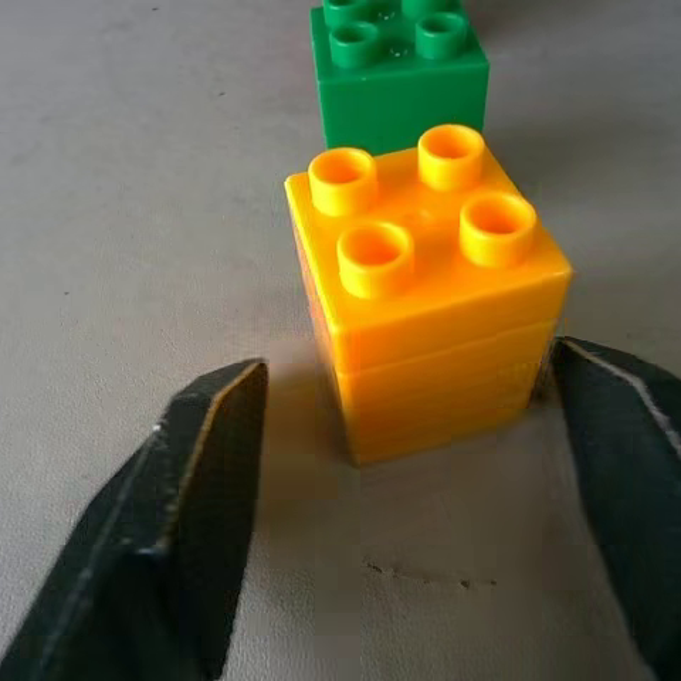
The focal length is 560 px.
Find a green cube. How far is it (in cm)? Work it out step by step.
Position in the image: (403, 67)
Endpoints: (317, 77), (487, 77)
Apparent span = 487 - 317 = 170 px
Actual span ≈ 3.1 cm
Depth = focal length × actual span / apparent span = 560 × 3.1 / 170 = 10.2 cm
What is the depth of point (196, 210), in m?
0.132
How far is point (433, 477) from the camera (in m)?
0.092
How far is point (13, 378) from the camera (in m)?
0.106
